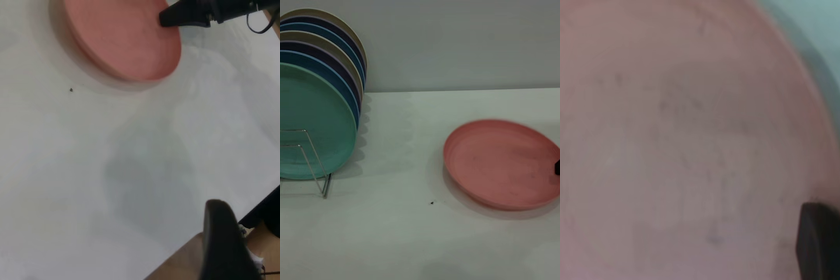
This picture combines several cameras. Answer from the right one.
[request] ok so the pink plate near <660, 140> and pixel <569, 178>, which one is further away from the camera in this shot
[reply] pixel <569, 178>
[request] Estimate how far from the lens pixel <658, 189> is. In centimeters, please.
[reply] 15.2
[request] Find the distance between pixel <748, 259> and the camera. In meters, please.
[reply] 0.134
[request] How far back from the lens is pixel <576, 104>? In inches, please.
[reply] 6.6
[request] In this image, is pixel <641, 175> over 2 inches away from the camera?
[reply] Yes.
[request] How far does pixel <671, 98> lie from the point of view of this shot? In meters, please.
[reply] 0.147
